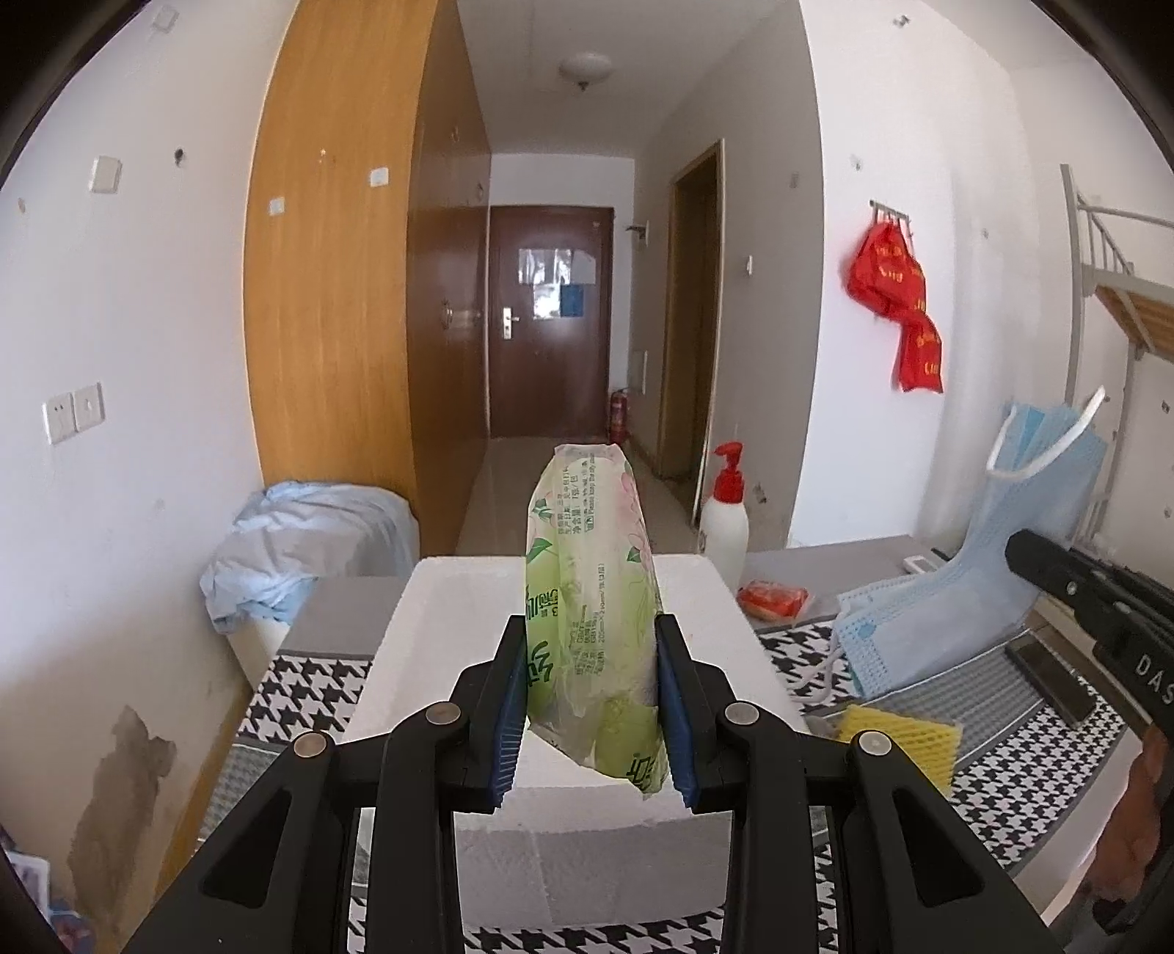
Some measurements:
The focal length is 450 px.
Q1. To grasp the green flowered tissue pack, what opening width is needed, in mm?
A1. around 30 mm

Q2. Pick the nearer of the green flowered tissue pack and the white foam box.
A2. the green flowered tissue pack

